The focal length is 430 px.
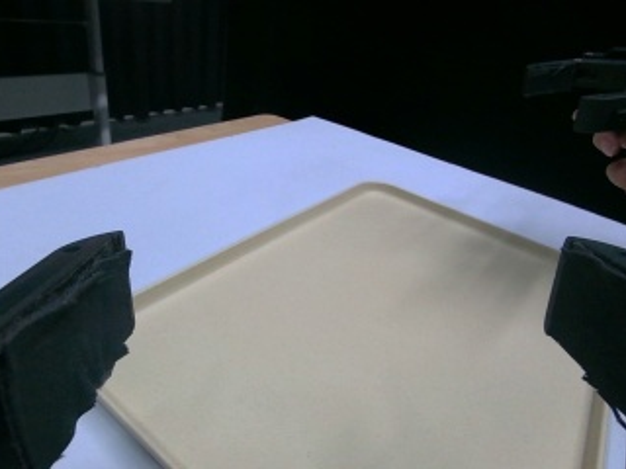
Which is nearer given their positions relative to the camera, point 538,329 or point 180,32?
point 538,329

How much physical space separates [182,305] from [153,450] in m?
0.107

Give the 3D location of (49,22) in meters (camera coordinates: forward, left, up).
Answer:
(1.807, 1.152, 0.930)

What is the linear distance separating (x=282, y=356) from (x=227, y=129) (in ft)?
1.612

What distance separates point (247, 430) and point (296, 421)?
0.087ft

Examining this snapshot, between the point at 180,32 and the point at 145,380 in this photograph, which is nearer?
the point at 145,380

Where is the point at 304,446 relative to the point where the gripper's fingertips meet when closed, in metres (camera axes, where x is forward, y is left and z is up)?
(0.099, 0.010, -0.099)

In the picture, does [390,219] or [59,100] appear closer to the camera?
[390,219]

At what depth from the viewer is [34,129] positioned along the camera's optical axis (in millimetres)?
1938

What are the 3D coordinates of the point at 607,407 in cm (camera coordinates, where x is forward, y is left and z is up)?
(26.2, -17.9, -10.5)

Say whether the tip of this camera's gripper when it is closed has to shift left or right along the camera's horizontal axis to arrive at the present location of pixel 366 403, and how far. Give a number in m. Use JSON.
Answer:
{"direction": "right", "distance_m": 0.025}

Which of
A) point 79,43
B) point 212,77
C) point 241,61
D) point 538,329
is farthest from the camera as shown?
point 212,77

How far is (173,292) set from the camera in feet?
0.960

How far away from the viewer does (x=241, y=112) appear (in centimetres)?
156.3

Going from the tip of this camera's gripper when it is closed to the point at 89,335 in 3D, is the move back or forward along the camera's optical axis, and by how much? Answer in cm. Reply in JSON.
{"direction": "back", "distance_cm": 4.3}

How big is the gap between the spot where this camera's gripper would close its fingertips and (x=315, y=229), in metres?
0.291

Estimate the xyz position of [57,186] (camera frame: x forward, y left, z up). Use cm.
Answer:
(39.9, 24.6, 4.6)

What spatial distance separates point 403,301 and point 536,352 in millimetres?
98

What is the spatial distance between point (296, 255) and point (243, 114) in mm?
1306

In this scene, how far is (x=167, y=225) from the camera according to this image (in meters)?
0.372

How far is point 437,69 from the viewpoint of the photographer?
0.902 m

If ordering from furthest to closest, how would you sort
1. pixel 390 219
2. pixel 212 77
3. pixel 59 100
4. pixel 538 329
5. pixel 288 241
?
pixel 212 77 > pixel 59 100 > pixel 390 219 > pixel 288 241 > pixel 538 329

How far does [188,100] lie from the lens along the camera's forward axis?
8.430 ft

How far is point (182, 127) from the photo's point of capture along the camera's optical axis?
93.43 inches

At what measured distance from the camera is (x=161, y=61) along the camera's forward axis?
231.3cm

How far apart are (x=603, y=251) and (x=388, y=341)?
0.722ft

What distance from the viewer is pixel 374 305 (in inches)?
12.62
